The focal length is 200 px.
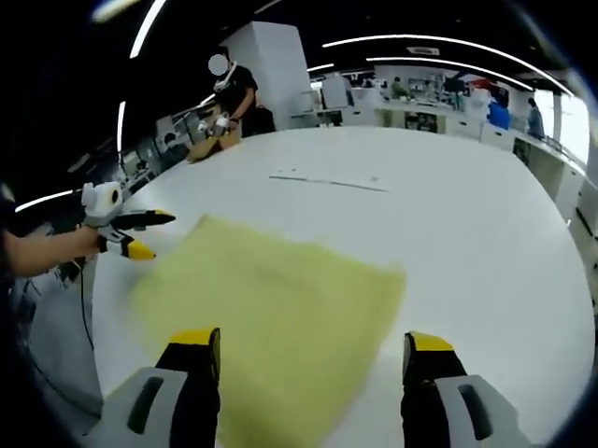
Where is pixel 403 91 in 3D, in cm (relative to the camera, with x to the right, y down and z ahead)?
(238.4, -380.3, 350.2)

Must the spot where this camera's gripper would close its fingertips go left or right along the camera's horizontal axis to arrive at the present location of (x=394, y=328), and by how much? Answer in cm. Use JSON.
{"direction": "right", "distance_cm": 6.2}

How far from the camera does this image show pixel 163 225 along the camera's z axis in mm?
411

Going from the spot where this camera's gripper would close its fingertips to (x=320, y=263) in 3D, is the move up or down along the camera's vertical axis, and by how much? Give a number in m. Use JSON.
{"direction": "up", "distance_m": 0.031}

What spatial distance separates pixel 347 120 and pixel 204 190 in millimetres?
2015

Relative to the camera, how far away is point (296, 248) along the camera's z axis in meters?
0.244

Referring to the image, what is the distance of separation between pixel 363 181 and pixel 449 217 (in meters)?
0.176

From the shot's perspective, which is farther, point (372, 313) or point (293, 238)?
point (293, 238)

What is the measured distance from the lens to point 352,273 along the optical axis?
19.9 centimetres

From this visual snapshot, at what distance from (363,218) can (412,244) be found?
0.263 feet

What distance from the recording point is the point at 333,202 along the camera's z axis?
316 mm

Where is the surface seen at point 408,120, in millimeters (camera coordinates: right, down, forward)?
(2278, -2747, 3482)

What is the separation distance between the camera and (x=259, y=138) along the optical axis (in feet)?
3.492

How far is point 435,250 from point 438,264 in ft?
0.072

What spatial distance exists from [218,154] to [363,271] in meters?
1.142

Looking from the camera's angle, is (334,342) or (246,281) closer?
(334,342)

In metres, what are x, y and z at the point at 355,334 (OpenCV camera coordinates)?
(0.039, 0.077, 0.147)

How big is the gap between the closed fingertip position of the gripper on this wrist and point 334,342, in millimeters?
34

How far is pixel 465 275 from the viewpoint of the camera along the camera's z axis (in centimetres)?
16.1

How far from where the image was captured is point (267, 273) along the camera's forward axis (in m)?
0.219

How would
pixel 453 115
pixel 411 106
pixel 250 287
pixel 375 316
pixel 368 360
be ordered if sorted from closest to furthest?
pixel 368 360
pixel 375 316
pixel 250 287
pixel 453 115
pixel 411 106

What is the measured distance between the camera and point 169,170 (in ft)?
4.304

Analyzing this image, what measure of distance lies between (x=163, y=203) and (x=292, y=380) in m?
0.705

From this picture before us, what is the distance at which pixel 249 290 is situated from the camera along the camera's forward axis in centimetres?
20.4

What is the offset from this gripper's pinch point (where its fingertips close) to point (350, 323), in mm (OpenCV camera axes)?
(25, 14, 28)

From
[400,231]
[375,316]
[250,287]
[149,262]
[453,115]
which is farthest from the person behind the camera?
[453,115]

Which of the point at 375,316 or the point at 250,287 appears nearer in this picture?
the point at 375,316
